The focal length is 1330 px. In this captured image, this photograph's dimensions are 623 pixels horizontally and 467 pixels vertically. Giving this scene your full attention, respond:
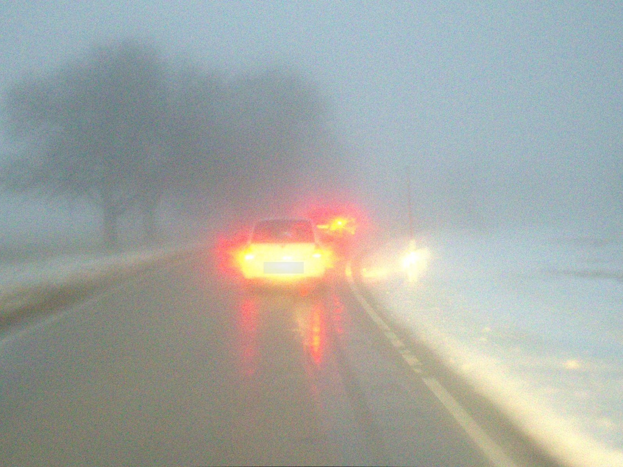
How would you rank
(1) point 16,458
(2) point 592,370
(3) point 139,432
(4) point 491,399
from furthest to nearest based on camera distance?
(2) point 592,370, (4) point 491,399, (3) point 139,432, (1) point 16,458

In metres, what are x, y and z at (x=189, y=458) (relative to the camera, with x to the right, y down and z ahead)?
(-0.75, 1.37, 8.16)

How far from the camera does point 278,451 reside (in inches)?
332

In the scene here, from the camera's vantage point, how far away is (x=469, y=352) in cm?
1382

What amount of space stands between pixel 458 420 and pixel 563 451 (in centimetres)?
166

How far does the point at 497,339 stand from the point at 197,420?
6.26 metres

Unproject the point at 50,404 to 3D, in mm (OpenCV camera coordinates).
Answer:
(-2009, 1304, 10251)

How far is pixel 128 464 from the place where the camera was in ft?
26.4

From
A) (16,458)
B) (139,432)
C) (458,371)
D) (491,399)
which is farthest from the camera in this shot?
(458,371)

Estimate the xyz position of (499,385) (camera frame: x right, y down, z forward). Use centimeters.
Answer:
(161, 130, 1146)

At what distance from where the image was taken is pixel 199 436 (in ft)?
29.6

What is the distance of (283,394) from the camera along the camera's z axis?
11.1 meters

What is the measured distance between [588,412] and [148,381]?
4042 mm

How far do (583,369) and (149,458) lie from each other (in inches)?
214

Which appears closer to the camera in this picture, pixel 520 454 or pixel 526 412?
pixel 520 454

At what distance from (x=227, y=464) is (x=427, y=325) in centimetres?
986

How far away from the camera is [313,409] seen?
10.3m

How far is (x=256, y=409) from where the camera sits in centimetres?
1025

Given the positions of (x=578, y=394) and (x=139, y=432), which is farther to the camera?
(x=578, y=394)

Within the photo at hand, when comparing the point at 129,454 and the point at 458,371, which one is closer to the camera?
the point at 129,454

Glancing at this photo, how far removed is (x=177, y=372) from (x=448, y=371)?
2.57m

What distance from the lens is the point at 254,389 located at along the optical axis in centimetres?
1133

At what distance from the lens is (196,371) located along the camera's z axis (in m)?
12.5
